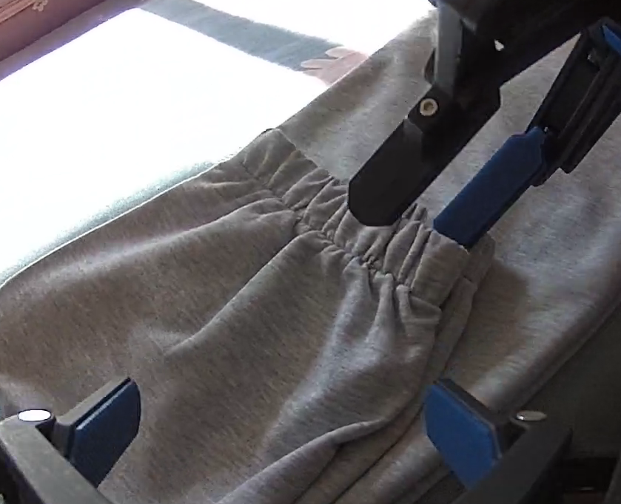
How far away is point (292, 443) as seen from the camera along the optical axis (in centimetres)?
16.4

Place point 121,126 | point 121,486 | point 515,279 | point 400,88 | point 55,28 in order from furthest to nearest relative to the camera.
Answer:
point 55,28, point 121,126, point 400,88, point 515,279, point 121,486

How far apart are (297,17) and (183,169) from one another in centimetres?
25.5

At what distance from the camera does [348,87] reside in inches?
13.52

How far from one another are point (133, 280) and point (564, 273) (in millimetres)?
171

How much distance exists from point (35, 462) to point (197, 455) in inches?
3.91

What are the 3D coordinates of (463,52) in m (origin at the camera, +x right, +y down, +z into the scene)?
(0.039, -0.050, 0.130)

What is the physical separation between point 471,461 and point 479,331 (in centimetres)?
9.0

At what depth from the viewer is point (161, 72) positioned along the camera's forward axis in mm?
489

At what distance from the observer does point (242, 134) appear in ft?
1.15

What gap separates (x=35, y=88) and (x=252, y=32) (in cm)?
30.3

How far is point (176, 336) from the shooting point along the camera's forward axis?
202mm

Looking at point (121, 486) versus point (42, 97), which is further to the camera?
point (42, 97)

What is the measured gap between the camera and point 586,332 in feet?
0.58

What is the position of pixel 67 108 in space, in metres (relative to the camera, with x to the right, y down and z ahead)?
(-0.243, -0.146, 0.503)

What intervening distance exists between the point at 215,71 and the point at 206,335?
0.32 m

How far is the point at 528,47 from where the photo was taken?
0.411 feet

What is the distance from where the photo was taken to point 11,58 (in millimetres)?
829

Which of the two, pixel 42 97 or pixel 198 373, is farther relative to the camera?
pixel 42 97

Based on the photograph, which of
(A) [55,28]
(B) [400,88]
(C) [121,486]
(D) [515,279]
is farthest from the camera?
(A) [55,28]

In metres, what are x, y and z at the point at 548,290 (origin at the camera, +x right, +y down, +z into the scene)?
(0.089, 0.014, 0.193)

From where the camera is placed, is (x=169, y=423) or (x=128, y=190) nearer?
(x=169, y=423)

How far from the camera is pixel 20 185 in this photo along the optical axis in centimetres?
40.7
